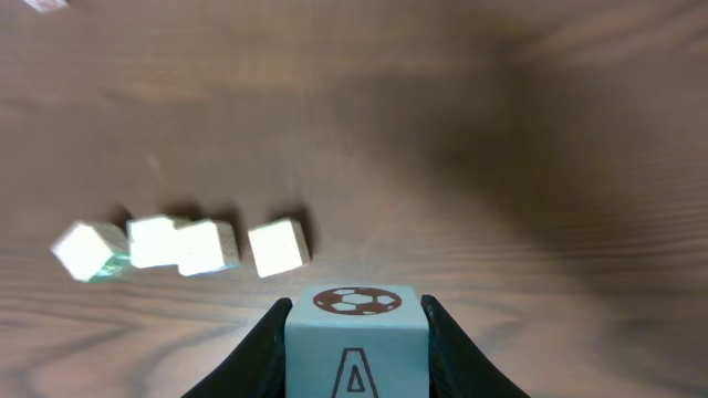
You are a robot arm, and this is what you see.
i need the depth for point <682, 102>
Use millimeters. 251 millimeters
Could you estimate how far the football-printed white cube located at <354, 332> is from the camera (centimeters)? 7 centimeters
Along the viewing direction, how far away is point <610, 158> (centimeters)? 25 centimeters
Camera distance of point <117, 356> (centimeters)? 27 centimeters
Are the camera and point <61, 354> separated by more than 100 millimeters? yes
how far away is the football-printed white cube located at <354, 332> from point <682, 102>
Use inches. 12 inches
